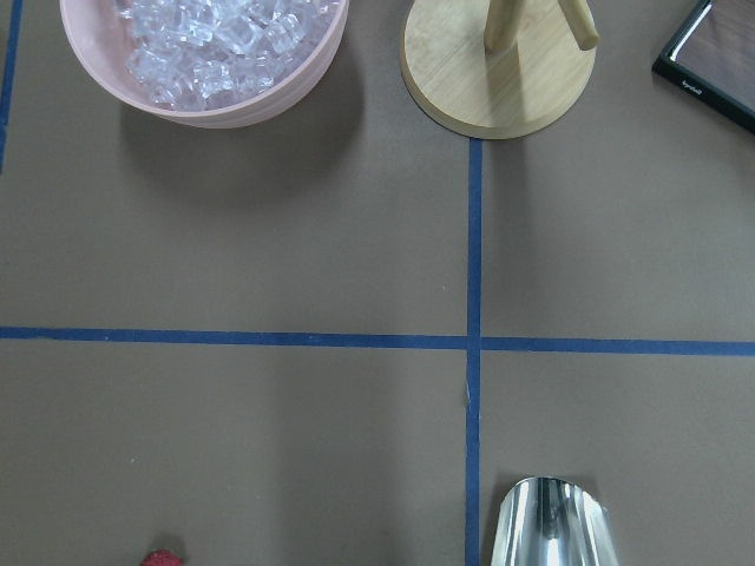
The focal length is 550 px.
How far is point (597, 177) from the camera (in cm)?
41.5
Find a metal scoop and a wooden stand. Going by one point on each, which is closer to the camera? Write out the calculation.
Metal scoop: pixel (555, 525), depth ≈ 37.8 cm
Wooden stand: pixel (498, 72), depth ≈ 41.9 cm
Depths: 37.8 < 41.9
Closer to the camera: metal scoop
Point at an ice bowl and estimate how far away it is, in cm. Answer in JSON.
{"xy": [207, 52], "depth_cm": 39.3}
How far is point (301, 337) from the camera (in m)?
0.42
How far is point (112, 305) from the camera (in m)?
0.44
